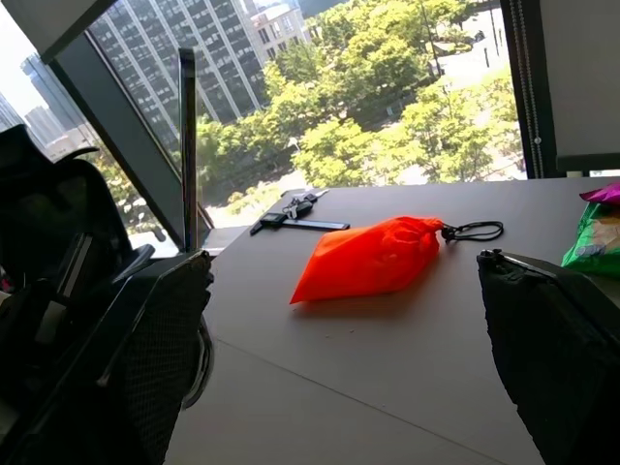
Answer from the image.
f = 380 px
Estimate the real-world distance between the surface at (67, 299) and the surface at (386, 288). Report lengths in millimetres. Return JSON.
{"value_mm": 348}
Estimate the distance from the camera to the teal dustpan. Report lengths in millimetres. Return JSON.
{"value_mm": null}
Estimate the camera's range to the surface at (416, 424). Report lengths in millimetres. Return JSON.
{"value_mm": 330}
